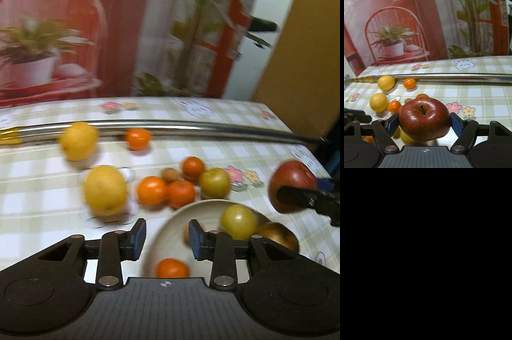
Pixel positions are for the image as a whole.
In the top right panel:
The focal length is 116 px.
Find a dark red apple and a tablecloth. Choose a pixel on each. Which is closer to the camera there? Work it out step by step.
Dark red apple: pixel (424, 119), depth ≈ 11.4 cm
Tablecloth: pixel (499, 97), depth ≈ 25.2 cm
Depths: 11.4 < 25.2
Closer to the camera: dark red apple
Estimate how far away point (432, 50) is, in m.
0.68
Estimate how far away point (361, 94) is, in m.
0.44
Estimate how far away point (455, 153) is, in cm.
5.6
